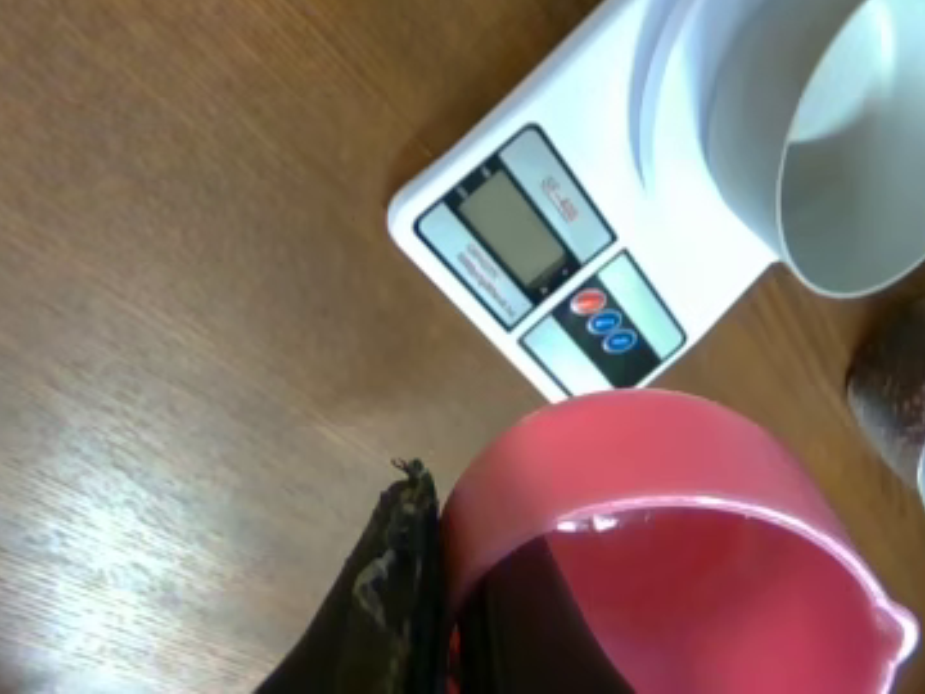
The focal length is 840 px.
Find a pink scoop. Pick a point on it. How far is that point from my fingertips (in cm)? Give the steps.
Where the fingertips would meet: at (463, 528), depth ≈ 9.5 cm
Pink scoop: at (731, 600), depth ≈ 10.3 cm
Forward = object depth − fingertip depth = 10.3 − 9.5 = 0.8 cm
Right of the fingertips ≈ 3.3 cm
Down from the fingertips ≈ 1.2 cm
Distance = √(forward² + right² + down²) = √(0.8² + 3.3² + 1.2²) = 3.6 cm
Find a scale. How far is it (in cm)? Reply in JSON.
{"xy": [563, 222], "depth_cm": 30.8}
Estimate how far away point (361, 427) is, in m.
0.325
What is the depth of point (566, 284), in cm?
32.4
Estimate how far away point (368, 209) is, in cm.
29.1
